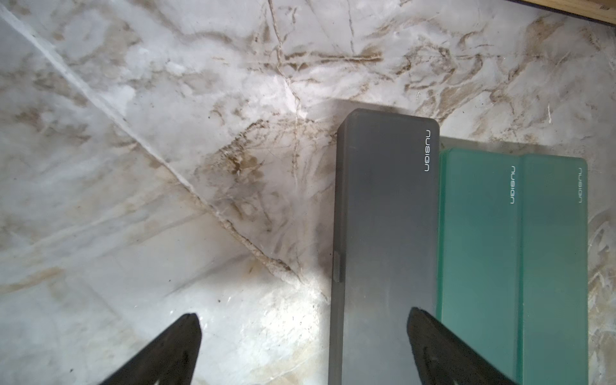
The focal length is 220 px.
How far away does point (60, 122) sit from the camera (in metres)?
0.128

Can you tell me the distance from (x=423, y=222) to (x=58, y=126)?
0.233 metres

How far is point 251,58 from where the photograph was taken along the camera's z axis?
15.1cm

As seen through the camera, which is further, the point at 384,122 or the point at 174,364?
the point at 384,122

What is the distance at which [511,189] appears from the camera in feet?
0.527

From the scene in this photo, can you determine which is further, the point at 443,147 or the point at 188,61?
the point at 443,147

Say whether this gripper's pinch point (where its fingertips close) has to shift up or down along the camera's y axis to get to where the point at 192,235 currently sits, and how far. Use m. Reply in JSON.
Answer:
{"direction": "up", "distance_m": 0.028}

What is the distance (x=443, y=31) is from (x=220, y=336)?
0.281 m

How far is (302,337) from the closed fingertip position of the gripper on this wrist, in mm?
72

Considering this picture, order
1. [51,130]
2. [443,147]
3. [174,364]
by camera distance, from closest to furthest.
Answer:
[174,364], [51,130], [443,147]

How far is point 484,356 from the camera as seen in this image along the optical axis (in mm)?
153

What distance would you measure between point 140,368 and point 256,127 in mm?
129

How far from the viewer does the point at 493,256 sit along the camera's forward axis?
6.14 inches

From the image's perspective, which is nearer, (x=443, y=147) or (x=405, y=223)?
(x=405, y=223)

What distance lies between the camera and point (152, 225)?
0.137m

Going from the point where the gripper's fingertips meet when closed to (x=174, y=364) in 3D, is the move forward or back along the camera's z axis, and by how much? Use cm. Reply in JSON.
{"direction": "back", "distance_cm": 1.9}

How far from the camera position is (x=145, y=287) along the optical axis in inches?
5.33

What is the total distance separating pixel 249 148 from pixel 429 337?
0.447 ft

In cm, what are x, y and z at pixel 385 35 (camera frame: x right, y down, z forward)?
(6.4, -12.3, 17.2)

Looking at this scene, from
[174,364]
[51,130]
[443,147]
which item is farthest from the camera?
[443,147]

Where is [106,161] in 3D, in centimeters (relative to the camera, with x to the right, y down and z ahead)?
(-12.1, -2.2, 13.3)

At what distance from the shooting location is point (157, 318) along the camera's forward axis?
0.136 metres

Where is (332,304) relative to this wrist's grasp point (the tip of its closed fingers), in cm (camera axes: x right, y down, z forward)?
(1.9, 1.9, 5.7)

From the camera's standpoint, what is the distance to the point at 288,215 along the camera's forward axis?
15.4 cm

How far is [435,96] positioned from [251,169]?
6.36 inches

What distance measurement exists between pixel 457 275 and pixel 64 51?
28.3 cm

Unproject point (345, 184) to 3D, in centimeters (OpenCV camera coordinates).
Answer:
(2.6, -0.9, 13.8)
